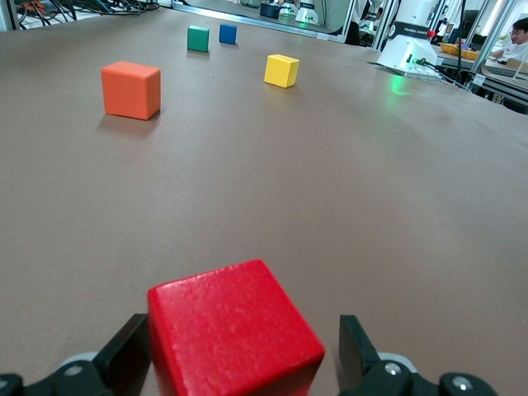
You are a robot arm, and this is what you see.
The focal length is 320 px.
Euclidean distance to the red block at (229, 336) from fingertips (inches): 2.5
